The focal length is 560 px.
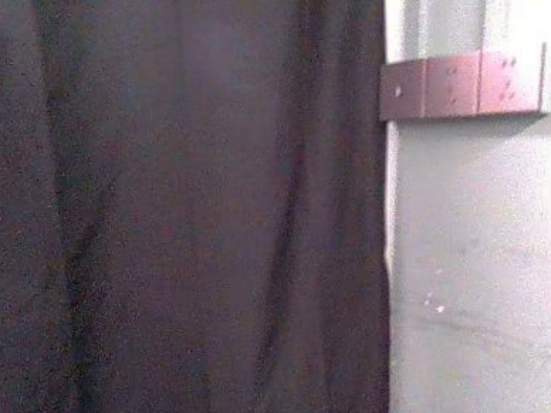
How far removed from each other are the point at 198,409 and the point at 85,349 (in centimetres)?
21.3

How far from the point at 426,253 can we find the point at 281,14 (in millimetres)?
420

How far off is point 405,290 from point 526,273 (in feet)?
0.702

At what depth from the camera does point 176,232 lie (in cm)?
82.3

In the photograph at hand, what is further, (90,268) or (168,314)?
(168,314)

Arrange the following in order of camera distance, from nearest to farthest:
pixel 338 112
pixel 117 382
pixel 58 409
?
1. pixel 58 409
2. pixel 117 382
3. pixel 338 112

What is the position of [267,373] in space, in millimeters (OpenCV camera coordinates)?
(-13, 276, 902)

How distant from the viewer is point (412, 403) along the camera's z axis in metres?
0.900

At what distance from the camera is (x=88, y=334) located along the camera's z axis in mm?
778

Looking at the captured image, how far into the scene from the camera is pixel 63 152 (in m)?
0.736

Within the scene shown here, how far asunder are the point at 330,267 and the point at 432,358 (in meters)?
0.221

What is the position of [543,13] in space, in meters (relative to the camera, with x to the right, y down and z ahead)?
(0.346, -0.250, 0.719)

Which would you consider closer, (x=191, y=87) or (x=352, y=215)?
(x=191, y=87)

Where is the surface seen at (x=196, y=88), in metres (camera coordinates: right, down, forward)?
(-0.108, -0.162, 0.808)

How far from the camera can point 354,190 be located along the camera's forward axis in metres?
0.891

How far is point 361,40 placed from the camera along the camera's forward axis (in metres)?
0.875

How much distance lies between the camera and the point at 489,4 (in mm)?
773

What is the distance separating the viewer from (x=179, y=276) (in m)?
0.835

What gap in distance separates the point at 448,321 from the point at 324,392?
0.800 feet

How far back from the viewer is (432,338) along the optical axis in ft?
2.844

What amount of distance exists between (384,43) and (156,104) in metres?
0.359

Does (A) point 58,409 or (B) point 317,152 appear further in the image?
(B) point 317,152

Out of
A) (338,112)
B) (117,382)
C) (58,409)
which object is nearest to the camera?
(58,409)
